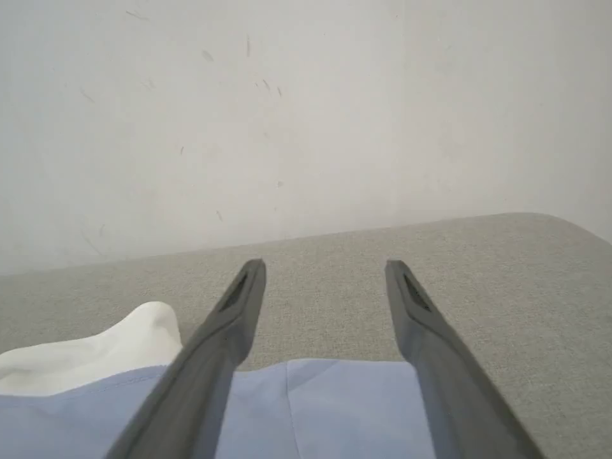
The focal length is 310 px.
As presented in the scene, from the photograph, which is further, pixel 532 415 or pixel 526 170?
pixel 526 170

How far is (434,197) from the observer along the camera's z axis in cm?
58.8

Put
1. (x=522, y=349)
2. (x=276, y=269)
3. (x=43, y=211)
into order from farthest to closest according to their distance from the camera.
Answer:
(x=43, y=211) > (x=276, y=269) > (x=522, y=349)

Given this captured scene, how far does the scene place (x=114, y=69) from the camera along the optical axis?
480 mm

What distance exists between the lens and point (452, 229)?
44.2 centimetres

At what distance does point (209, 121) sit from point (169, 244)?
26.1cm

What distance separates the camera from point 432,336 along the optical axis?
0.253 ft

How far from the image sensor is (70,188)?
0.576 m

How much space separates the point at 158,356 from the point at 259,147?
38.0 centimetres

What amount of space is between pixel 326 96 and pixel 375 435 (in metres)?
0.456

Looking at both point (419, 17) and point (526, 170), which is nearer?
point (419, 17)

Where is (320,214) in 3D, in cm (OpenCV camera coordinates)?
(3.0, -2.8, 60.4)

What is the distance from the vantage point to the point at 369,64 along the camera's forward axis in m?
0.473

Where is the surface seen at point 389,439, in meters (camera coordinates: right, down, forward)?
(0.053, 0.135, 0.197)

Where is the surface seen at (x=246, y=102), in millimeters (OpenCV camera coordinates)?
(-93, -200, 503)

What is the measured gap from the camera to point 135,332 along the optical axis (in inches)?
10.35

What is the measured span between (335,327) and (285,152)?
0.345 metres

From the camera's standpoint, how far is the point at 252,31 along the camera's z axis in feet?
1.488

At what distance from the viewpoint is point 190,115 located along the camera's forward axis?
512 mm

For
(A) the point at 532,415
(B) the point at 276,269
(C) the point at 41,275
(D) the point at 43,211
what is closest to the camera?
(A) the point at 532,415

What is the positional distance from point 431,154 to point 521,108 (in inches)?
6.58

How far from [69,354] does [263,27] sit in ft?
1.493
